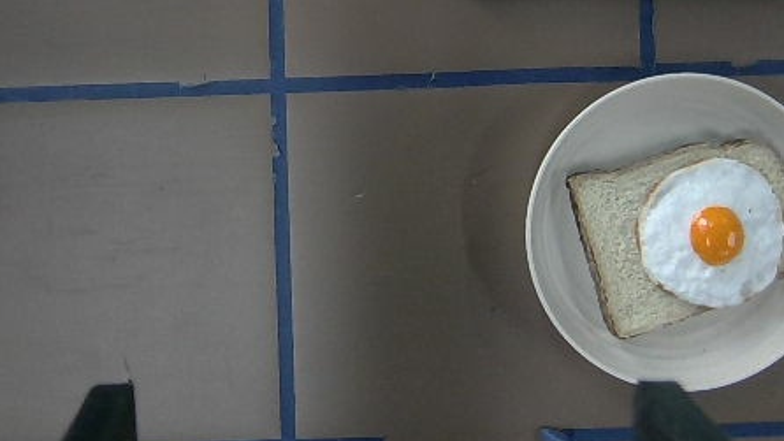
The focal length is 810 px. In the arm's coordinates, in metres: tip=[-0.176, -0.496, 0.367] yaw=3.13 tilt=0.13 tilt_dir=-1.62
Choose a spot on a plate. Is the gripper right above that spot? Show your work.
Plate: pixel (573, 294)
Where the gripper would land: (336, 208)
Offset right in the image ~ 0.152 m
Offset up in the image ~ -0.056 m
Image right, in the arm's axes = (cos(yaw), sin(yaw)) = (cos(3.13), sin(3.13)) = (-1.000, 0.012)
Image up, in the arm's axes = (-sin(yaw), cos(yaw)) = (-0.012, -1.000)
Move = offset right * image right + offset up * image up = 0.152 * (-1.000, 0.012) + (-0.056) * (-0.012, -1.000) = (-0.151, 0.058) m
New position = tip + move = (-0.176, -0.496) + (-0.151, 0.058) = (-0.327, -0.438) m
Length of the move = sqrt((-0.151)**2 + 0.058**2) = 0.162 m
Lined up (within 0.02 m)? 0.162 >= 0.02, so no
